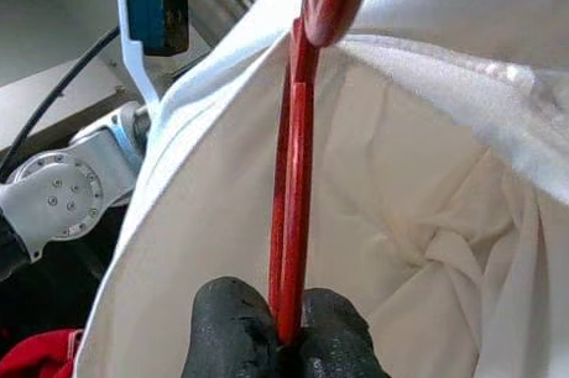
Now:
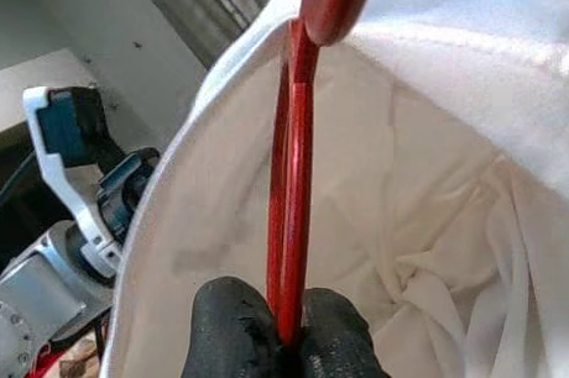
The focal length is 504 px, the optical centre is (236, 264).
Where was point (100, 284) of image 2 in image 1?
hidden
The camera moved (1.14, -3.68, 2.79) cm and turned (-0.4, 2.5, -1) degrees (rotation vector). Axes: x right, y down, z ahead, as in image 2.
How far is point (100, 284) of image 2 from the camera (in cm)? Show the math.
Same point in image 1: hidden, so can't triangulate
Depth by eye: about 30.6 cm
